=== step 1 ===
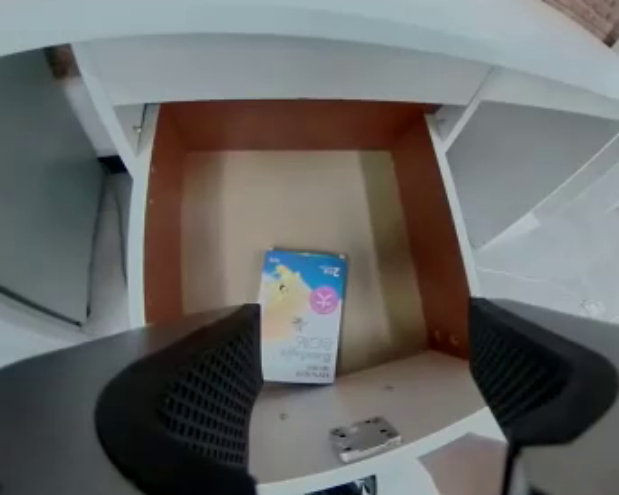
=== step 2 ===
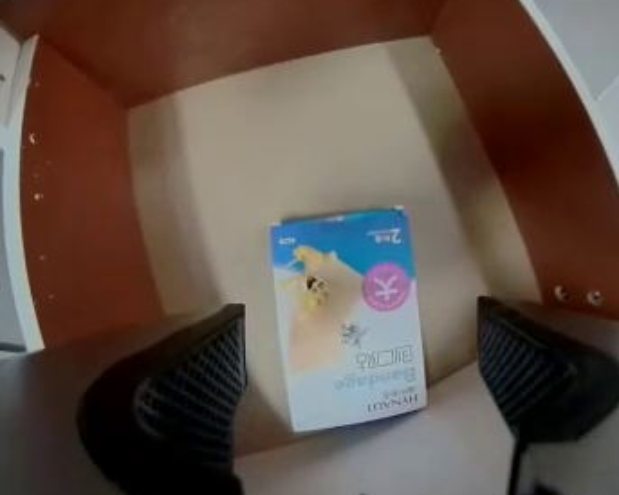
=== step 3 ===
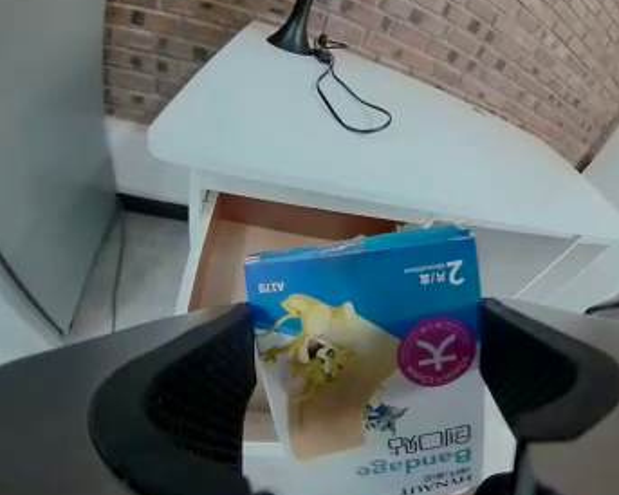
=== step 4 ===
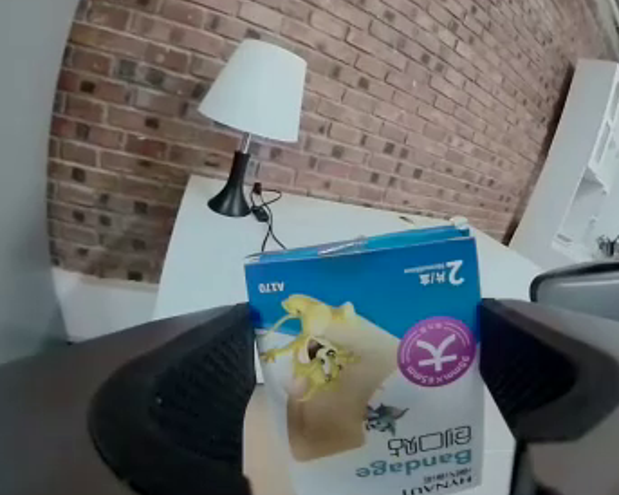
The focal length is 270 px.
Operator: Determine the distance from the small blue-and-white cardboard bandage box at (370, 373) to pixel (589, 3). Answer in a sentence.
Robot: That's roughly 252.4 centimetres.
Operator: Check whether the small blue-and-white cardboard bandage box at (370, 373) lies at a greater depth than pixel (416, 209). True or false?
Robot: False
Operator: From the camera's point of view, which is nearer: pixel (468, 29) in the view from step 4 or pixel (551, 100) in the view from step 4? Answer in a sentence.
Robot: Pixel (468, 29) in the view from step 4 is closer.
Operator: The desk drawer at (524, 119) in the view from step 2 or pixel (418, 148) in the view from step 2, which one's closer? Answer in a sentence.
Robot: It looks like the desk drawer at (524, 119) in the view from step 2 is nearer.
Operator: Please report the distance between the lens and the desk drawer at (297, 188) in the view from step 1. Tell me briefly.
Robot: About 33.5 centimetres from the camera.
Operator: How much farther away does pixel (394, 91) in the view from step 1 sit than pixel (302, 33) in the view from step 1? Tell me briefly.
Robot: Something like 10.2 centimetres.
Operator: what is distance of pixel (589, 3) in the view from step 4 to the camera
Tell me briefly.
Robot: 72.9 centimetres.
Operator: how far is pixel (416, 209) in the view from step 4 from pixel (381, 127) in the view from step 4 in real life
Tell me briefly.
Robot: Around 41.3 centimetres.
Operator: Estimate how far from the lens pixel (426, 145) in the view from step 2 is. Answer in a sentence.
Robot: The depth is 19.4 centimetres.
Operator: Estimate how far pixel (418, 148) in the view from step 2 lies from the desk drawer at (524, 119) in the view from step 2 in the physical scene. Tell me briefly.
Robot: About 8.5 centimetres, straight-line.
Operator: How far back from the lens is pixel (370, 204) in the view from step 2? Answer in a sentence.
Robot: That's 19.7 centimetres.
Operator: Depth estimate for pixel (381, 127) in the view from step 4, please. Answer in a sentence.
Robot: It's about 84.5 centimetres away.
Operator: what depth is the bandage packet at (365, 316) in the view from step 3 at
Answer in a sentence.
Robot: I'd estimate 9.9 centimetres.
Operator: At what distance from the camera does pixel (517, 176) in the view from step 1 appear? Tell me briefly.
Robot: Depth: 63.6 centimetres.
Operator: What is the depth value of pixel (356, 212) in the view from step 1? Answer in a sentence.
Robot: The depth is 34.0 centimetres.
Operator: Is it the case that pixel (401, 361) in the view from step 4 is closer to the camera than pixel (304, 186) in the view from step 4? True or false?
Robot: True
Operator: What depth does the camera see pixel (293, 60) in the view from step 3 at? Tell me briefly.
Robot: Maybe 41.9 centimetres.
